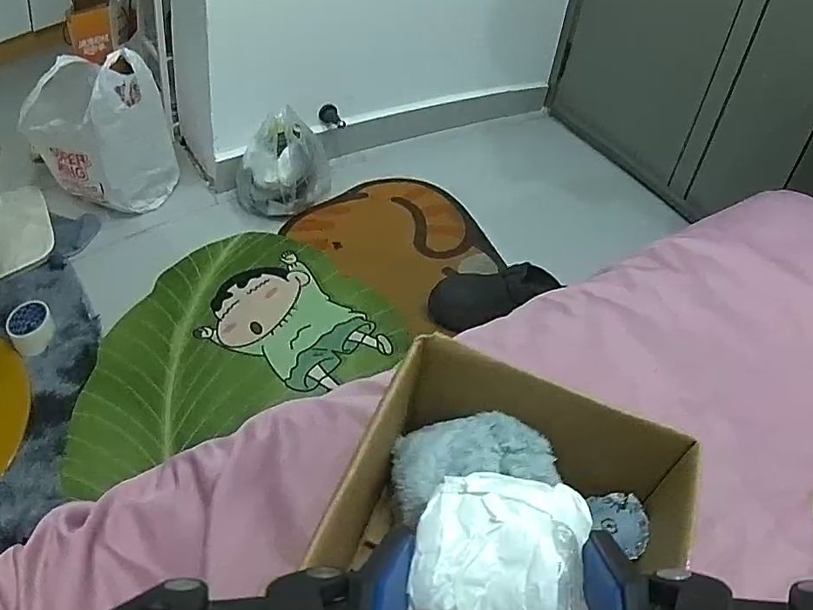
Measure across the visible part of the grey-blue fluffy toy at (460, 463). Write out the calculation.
Actual size ≈ 8.0 cm
Edges: (391, 482), (547, 440)
Apparent size = √((547 - 391)² + (482 - 440)²) = 162 px
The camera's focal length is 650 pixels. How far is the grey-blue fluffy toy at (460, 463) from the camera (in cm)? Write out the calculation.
Depth = focal length × actual size / apparent size = 650 × 8.0 / 162 = 32.1 cm
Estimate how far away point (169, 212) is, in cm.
113.5
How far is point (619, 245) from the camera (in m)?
1.323
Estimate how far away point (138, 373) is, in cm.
89.0
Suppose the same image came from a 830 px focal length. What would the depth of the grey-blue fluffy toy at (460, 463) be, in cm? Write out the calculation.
Depth = focal length × actual size / apparent size = 830 × 8.0 / 162 = 41.0 cm
